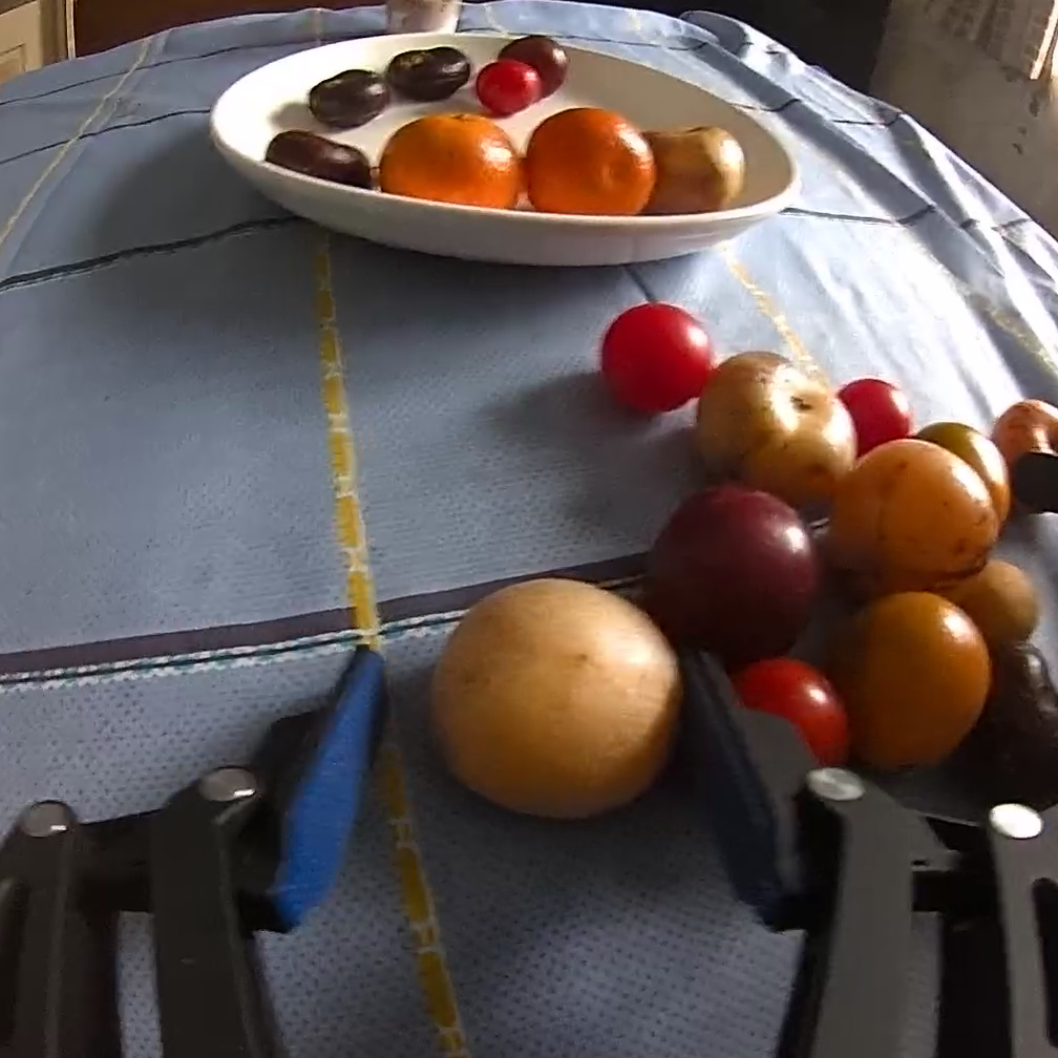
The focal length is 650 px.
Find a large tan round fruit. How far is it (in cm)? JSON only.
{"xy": [557, 690], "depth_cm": 10.1}
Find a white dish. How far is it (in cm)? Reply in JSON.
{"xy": [260, 107], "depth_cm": 23.7}
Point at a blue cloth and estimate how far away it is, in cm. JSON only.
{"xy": [62, 556], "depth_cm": 12.9}
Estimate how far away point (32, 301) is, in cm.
18.2
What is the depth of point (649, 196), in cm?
21.8
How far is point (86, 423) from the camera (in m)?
0.154
